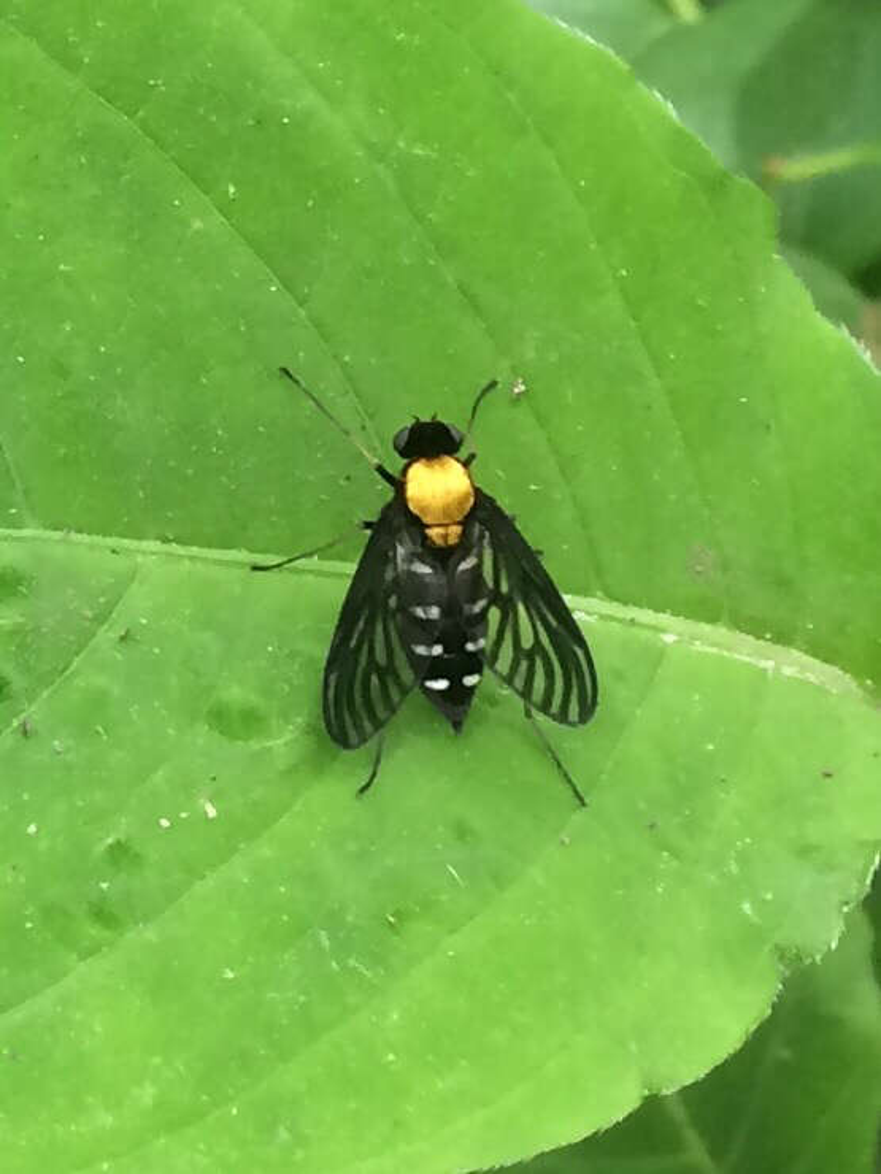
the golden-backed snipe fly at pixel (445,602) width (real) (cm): 0.7
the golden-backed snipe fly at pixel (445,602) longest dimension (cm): 1.7
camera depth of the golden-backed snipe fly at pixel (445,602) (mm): 76
